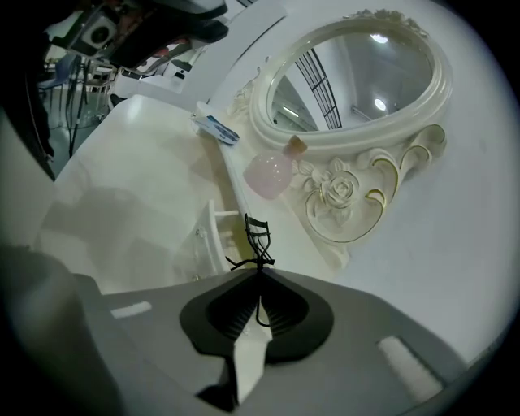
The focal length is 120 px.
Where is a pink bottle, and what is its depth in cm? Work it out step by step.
Location: (267, 172)
Edges: (264, 152), (291, 179)
Apparent size = √((291 − 264)² + (179 − 152)²) = 38 px
True size ≈ 6.3 cm
Depth = focal length × true size ÷ apparent size = 120 × 6.3 ÷ 38 = 19.9 cm
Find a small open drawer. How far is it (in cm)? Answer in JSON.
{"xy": [210, 236], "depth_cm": 12.0}
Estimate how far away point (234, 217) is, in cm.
16.2
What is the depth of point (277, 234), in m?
0.165
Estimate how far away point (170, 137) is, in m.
0.282
